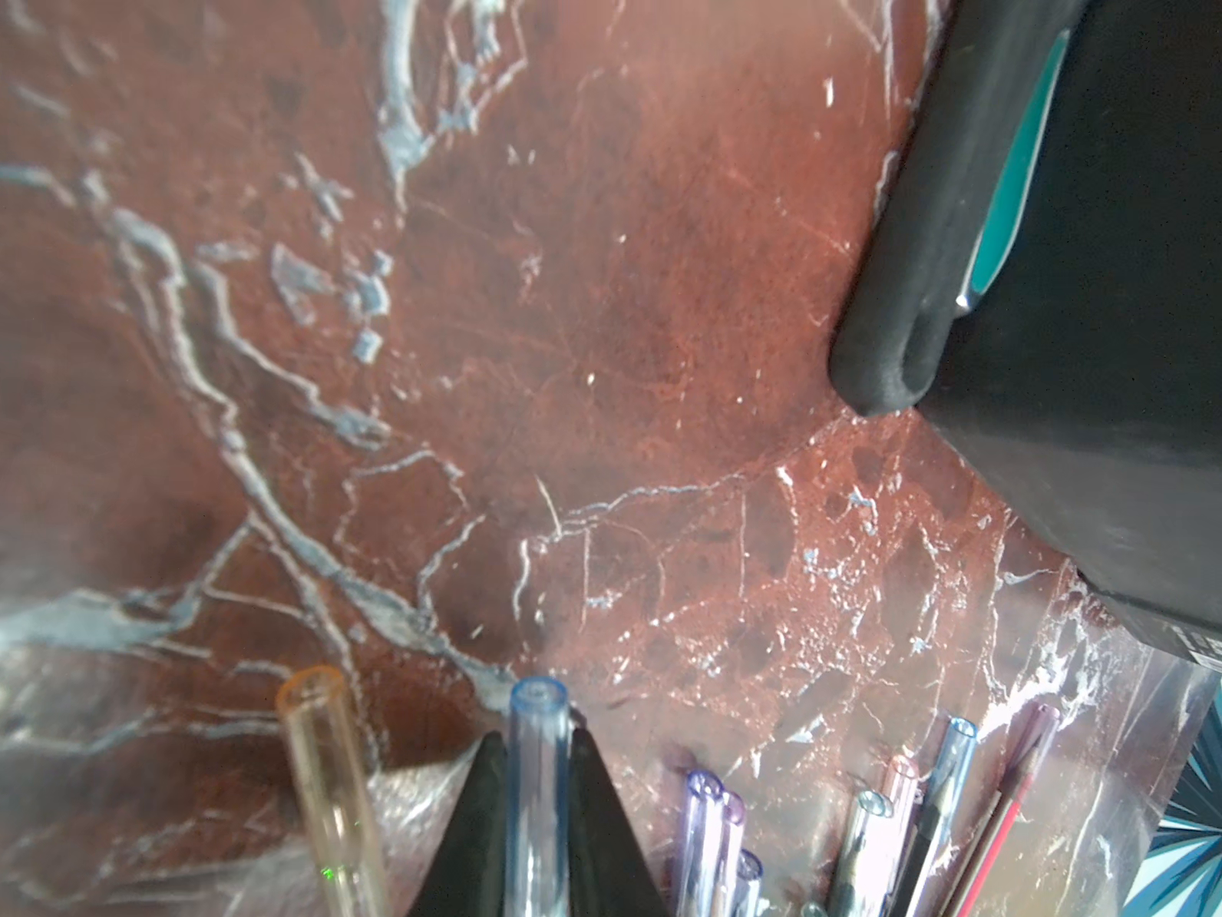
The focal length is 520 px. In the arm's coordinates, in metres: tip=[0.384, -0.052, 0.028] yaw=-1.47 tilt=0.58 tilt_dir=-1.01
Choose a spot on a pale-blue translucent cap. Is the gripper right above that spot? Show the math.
Pale-blue translucent cap: pixel (537, 783)
Spot straight below the gripper: (536, 751)
Error right in the image ≈ -0.001 m
Error up in the image ≈ -0.004 m
Image right, in the arm's axes = (cos(yaw), sin(yaw)) = (cos(-1.47), sin(-1.47)) = (0.101, -0.995)
Image up, in the arm's axes = (-sin(yaw), cos(yaw)) = (0.995, 0.101)
Move = error right × image right + error up × image up = -0.001 × (0.101, -0.995) + (-0.004) × (0.995, 0.101) = (-0.004, 0.001) m
Goal = tip + move = (0.384, -0.052) + (-0.004, 0.001) = (0.380, -0.051) m
Distance to move = √((-0.004)² + 0.001²) = 0.004 m
Lined up (within 0.02 m)? 0.004 < 0.02, so yes
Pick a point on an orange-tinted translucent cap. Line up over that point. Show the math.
Orange-tinted translucent cap: pixel (323, 783)
Spot straight below the gripper: (536, 751)
Error right in the image ≈ -0.036 m
Error up in the image ≈ 0.006 m (as if seen from straight overhead; perspective puts the point's pixel below the landing spot)
Image right, in the arm's axes = (cos(yaw), sin(yaw)) = (cos(-1.47), sin(-1.47)) = (0.101, -0.995)
Image up, in the arm's axes = (-sin(yaw), cos(yaw)) = (0.995, 0.101)
Move = error right × image right + error up × image up = -0.036 × (0.101, -0.995) + 0.006 × (0.995, 0.101) = (0.002, 0.036) m
Goal = tip + move = (0.384, -0.052) + (0.002, 0.036) = (0.386, -0.016) m
Distance to move = √(0.002² + 0.036²) = 0.036 m
Already lined up (within 0.02 m)? 0.036 ≥ 0.02, so no
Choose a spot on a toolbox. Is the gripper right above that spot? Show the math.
Toolbox: pixel (1117, 358)
Spot straight below the gripper: (536, 751)
Error right in the image ≈ 0.124 m
Error up in the image ≈ 0.066 m
Image right, in the arm's axes = (cos(yaw), sin(yaw)) = (cos(-1.47), sin(-1.47)) = (0.101, -0.995)
Image up, in the arm's axes = (-sin(yaw), cos(yaw)) = (0.995, 0.101)
Move = error right × image right + error up × image up = 0.124 × (0.101, -0.995) + 0.066 × (0.995, 0.101) = (0.078, -0.117) m
Goal = tip + move = (0.384, -0.052) + (0.078, -0.117) = (0.462, -0.169) m
Distance to move = √(0.078² + (-0.117)²) = 0.141 m
Lined up (within 0.02 m)? 0.141 ≥ 0.02, so no
